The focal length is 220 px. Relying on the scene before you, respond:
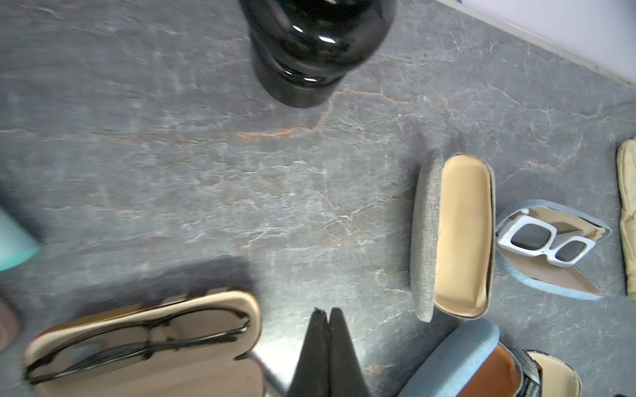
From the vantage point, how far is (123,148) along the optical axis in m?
0.19

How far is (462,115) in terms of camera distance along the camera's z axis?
276 millimetres

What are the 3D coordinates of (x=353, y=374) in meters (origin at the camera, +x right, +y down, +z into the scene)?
(0.009, 0.048, 0.063)

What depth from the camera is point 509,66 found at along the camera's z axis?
0.971ft

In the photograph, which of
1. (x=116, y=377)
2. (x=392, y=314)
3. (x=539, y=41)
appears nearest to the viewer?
(x=116, y=377)

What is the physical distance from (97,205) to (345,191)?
21.7 centimetres

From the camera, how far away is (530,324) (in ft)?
1.02

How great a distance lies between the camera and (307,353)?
0.230ft

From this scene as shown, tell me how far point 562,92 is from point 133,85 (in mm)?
530

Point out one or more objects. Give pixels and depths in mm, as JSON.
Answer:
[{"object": "black vase", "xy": [310, 51], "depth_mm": 136}]

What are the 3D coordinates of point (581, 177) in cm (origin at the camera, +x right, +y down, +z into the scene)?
(39.5, -2.6, 33.6)

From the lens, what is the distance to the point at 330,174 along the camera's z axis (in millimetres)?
233

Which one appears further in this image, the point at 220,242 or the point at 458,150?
the point at 458,150

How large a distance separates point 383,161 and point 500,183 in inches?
6.86

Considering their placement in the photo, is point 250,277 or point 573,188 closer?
point 250,277

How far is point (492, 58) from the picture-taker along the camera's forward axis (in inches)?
11.35

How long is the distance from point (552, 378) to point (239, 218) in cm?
41.5

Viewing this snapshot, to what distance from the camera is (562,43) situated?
31.5cm
